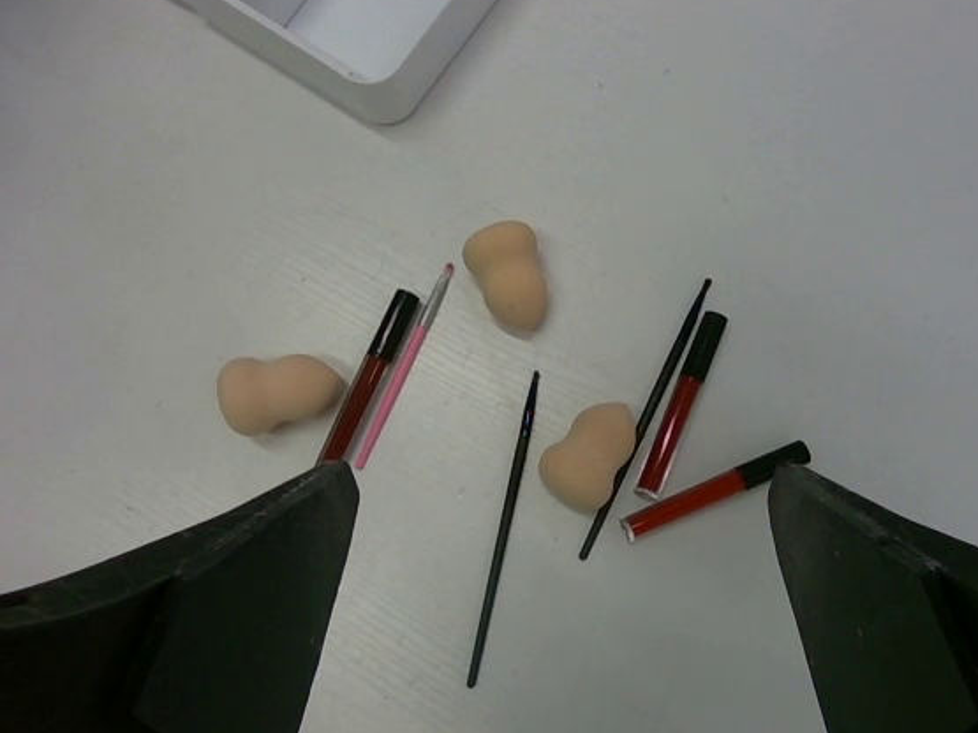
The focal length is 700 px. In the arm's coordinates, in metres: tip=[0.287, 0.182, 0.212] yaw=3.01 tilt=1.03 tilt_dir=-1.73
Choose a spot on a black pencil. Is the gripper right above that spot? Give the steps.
Black pencil: at (531, 400)
Going straight down, the gripper lands at: (548, 492)
Gap right in the picture ≈ -0.008 m
Gap up in the picture ≈ 0.046 m
Picture right, in the arm's axes = (cos(yaw), sin(yaw)) = (cos(3.01), sin(3.01)) = (-0.991, 0.131)
Picture up, in the arm's axes = (-sin(yaw), cos(yaw)) = (-0.131, -0.991)
Move = gap right × picture right + gap up × picture up = -0.008 × (-0.991, 0.131) + 0.046 × (-0.131, -0.991) = (0.002, -0.047) m
New position = tip + move = (0.287, 0.182) + (0.002, -0.047) = (0.289, 0.135) m
Distance to move = √(0.002² + (-0.047)²) = 0.047 m
Lined up (within 0.02 m)? 0.047 ≥ 0.02, so no
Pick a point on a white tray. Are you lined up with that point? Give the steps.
White tray: at (365, 30)
Going straight down, the gripper lands at: (548, 492)
Gap right in the picture ≈ -0.104 m
Gap up in the picture ≈ 0.259 m
Picture right, in the arm's axes = (cos(yaw), sin(yaw)) = (cos(3.01), sin(3.01)) = (-0.991, 0.131)
Picture up, in the arm's axes = (-sin(yaw), cos(yaw)) = (-0.131, -0.991)
Move = gap right × picture right + gap up × picture up = -0.104 × (-0.991, 0.131) + 0.259 × (-0.131, -0.991) = (0.069, -0.270) m
New position = tip + move = (0.287, 0.182) + (0.069, -0.270) = (0.356, -0.088) m
Distance to move = √(0.069² + (-0.270)²) = 0.279 m
Lined up (within 0.02 m)? 0.279 ≥ 0.02, so no
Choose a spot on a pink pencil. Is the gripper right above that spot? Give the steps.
Pink pencil: at (416, 339)
Going straight down, the gripper lands at: (548, 492)
Gap right in the picture ≈ -0.068 m
Gap up in the picture ≈ 0.079 m
Picture right, in the arm's axes = (cos(yaw), sin(yaw)) = (cos(3.01), sin(3.01)) = (-0.991, 0.131)
Picture up, in the arm's axes = (-sin(yaw), cos(yaw)) = (-0.131, -0.991)
Move = gap right × picture right + gap up × picture up = -0.068 × (-0.991, 0.131) + 0.079 × (-0.131, -0.991) = (0.057, -0.087) m
New position = tip + move = (0.287, 0.182) + (0.057, -0.087) = (0.344, 0.095) m
Distance to move = √(0.057² + (-0.087)²) = 0.104 m
Lined up (within 0.02 m)? 0.104 ≥ 0.02, so no
